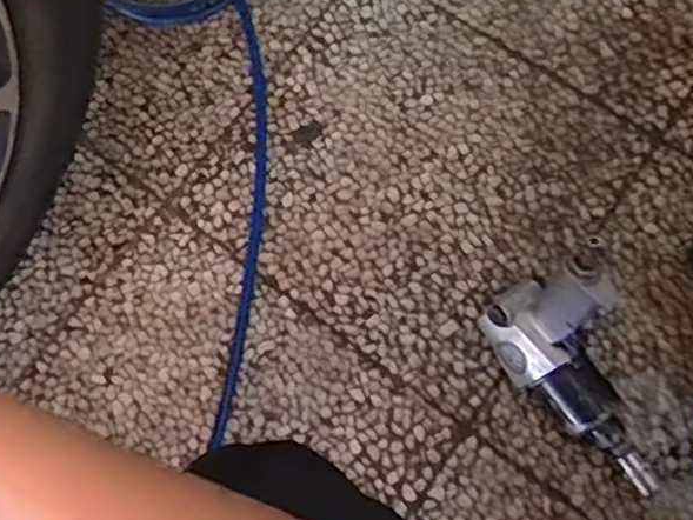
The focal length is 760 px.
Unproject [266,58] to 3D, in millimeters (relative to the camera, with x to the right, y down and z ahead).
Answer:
(-95, -237, 876)

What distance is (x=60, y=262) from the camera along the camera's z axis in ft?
2.617

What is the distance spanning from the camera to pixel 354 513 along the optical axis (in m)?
0.516

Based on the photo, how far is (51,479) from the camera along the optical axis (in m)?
0.333

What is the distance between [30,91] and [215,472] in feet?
0.906

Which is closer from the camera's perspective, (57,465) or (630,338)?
(57,465)

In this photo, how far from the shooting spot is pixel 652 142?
2.990 feet

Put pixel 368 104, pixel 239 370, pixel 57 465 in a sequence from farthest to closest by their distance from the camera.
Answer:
pixel 368 104 > pixel 239 370 > pixel 57 465

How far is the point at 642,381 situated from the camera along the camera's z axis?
2.764 feet

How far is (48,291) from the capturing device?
790mm

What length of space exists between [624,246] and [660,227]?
47 mm

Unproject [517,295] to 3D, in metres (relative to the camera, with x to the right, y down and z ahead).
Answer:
(0.159, 0.032, 0.788)

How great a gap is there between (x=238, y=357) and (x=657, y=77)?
575 mm

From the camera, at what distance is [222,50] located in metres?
0.875

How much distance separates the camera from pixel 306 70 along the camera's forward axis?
88.1cm

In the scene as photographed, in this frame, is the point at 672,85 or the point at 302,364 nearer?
the point at 302,364

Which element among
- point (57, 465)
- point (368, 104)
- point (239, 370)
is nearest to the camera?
point (57, 465)

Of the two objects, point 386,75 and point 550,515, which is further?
point 386,75

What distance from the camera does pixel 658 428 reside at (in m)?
0.833

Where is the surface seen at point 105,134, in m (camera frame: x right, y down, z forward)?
(-0.277, -0.143, 0.833)

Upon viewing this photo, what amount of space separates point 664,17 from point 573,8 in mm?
107

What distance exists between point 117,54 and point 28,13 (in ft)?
1.528

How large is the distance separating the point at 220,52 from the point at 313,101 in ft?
0.414
